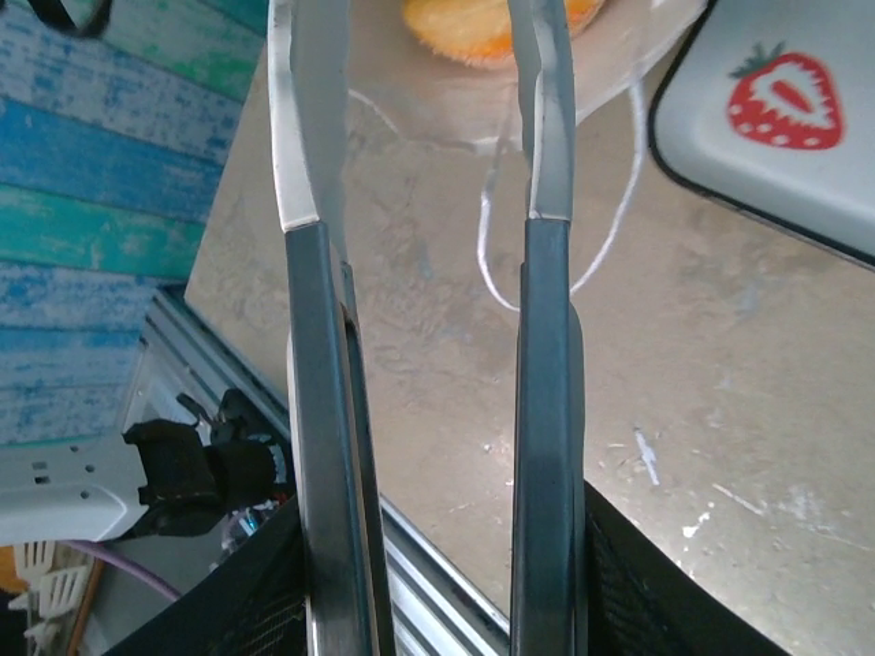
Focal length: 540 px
(1) Is the red strawberry on the gripper's right or left side?
Solution: Right, judging by the image.
(2) what sideways move puts the gripper in line with the orange bun at (466, 30)? In millimeters, please.
Solution: 10 mm right, approximately.
(3) in gripper frame, up/down to the red strawberry? In millimeters, please.
Solution: Should be 46 mm up.
(4) What is the depth gap between the gripper fingertips and the red strawberry, along the approach direction only? In millimeters, please.
Solution: 233 mm forward.
